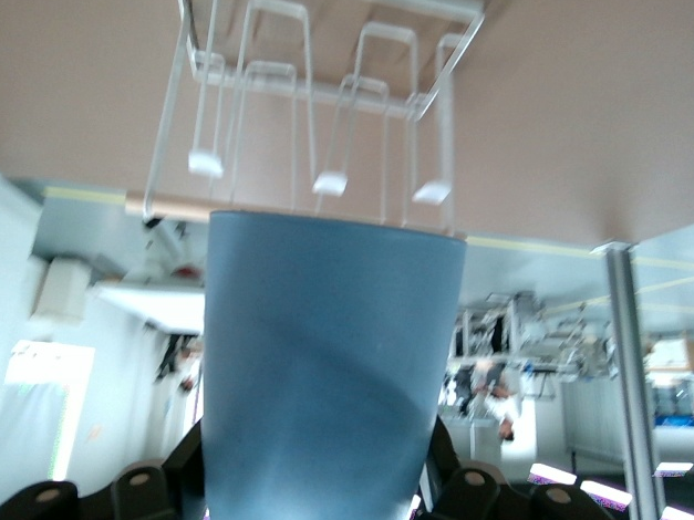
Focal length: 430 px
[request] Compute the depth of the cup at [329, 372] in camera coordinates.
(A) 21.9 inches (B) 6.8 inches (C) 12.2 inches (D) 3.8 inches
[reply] D
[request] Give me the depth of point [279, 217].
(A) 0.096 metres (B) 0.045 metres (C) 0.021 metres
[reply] A
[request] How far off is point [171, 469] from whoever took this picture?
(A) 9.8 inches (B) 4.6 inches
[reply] B
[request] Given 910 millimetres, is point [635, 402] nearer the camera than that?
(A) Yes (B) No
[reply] A
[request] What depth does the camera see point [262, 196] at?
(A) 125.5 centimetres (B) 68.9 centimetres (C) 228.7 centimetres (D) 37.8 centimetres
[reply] B
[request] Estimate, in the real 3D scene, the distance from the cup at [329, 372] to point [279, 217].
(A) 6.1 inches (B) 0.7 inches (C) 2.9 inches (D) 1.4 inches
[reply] D
